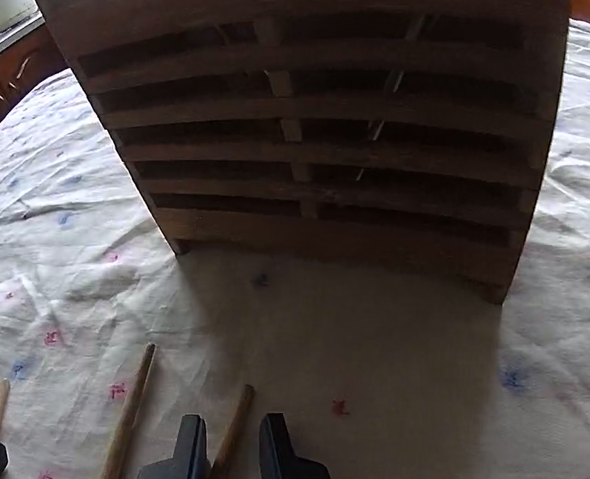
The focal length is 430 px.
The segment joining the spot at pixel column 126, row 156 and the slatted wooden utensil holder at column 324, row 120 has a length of 7.8 cm.
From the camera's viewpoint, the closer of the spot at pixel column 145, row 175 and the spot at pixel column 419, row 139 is the spot at pixel column 419, row 139.
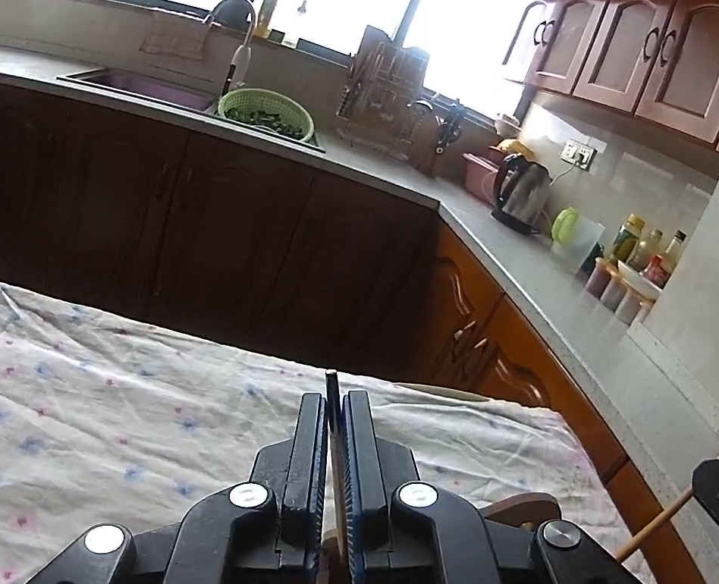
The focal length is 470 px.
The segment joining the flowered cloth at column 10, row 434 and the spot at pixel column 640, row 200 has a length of 155.6 cm.
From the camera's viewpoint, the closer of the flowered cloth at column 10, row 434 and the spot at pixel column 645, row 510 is the flowered cloth at column 10, row 434.
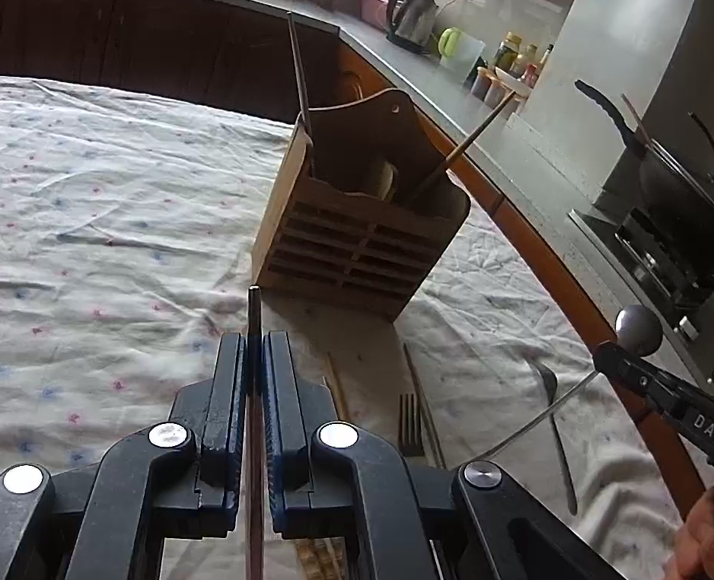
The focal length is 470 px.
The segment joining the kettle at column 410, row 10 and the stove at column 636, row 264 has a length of 121.8 cm.
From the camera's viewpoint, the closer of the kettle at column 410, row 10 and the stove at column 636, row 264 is the stove.
